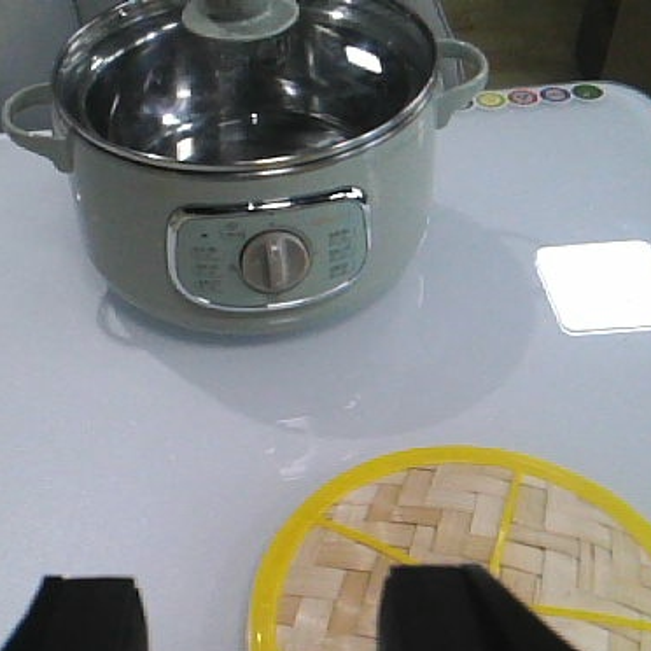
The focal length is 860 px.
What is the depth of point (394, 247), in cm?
54.3
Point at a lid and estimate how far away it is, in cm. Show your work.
Pixel: (165, 83)
Edges: (55, 85), (433, 85)
Apparent size = 433 - 55 = 378 px
True size ≈ 22.8 cm
Distance from the camera = focal length * true size / apparent size = 860 * 22.8 / 378 = 51.9 cm
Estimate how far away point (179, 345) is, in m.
0.580
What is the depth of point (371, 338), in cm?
57.4
